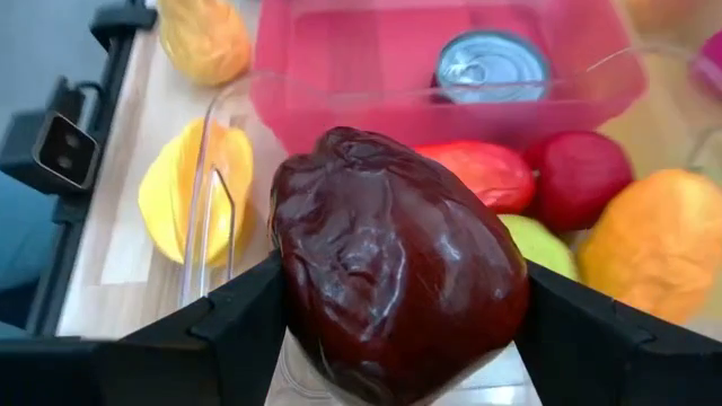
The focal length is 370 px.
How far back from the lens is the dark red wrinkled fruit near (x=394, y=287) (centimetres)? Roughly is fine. Maybe 8 cm.
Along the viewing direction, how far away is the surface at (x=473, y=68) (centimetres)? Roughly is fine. The depth is 28 cm.
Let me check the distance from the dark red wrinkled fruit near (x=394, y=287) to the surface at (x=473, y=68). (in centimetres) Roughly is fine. Close to 24 cm.
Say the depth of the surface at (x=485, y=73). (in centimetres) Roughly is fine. The camera is 28 cm from the surface at (x=485, y=73).
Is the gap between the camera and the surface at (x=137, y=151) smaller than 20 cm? no
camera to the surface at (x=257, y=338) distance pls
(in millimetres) I'd estimate 78 mm.
